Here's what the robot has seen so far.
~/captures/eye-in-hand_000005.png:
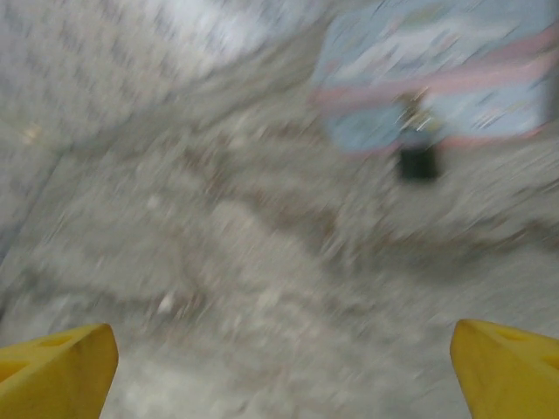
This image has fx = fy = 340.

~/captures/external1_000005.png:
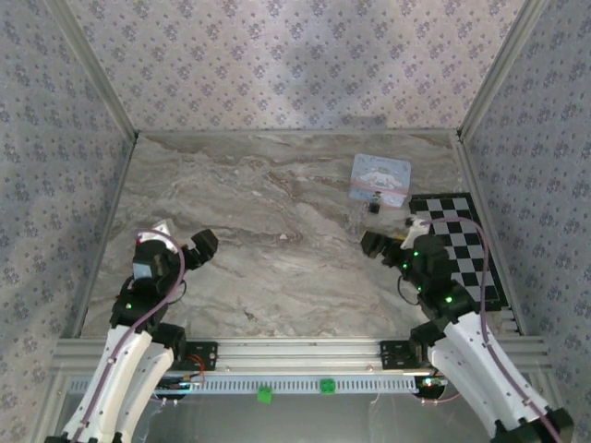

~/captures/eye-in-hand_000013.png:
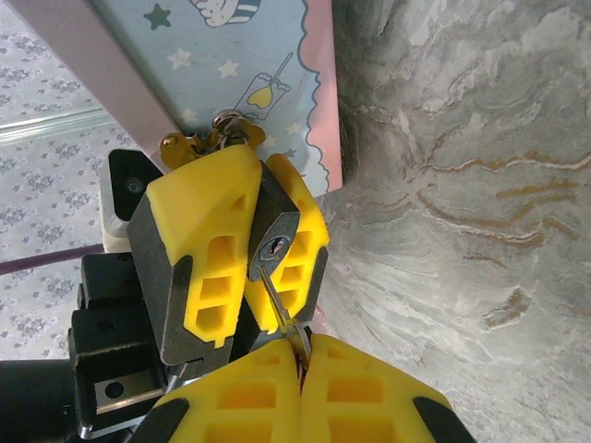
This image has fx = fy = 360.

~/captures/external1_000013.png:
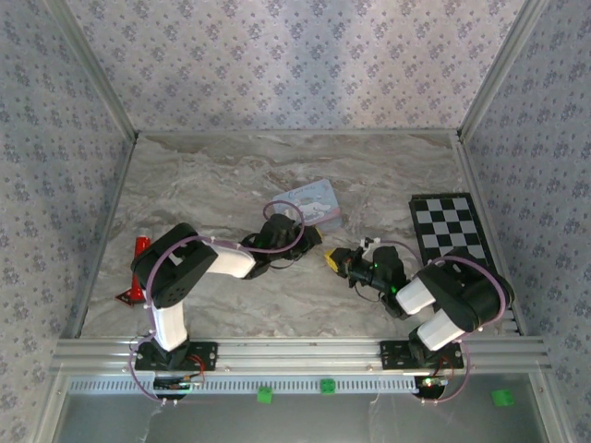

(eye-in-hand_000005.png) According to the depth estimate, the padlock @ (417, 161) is 27.1 centimeters from the camera.
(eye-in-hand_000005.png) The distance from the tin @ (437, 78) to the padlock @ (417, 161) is 6.4 centimeters.
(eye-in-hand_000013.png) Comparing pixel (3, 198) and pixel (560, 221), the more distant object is pixel (3, 198).
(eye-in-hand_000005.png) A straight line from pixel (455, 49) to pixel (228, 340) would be 29.2 centimeters long.
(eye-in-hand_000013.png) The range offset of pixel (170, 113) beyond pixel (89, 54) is 2.6 centimeters.
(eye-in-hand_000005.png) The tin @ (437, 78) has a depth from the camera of 23.4 centimeters.
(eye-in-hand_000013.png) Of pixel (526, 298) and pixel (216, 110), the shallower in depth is pixel (526, 298).
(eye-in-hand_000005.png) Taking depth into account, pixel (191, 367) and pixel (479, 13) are 36.8 centimeters apart.
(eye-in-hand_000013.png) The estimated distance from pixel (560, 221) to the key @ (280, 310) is 7.1 centimeters.
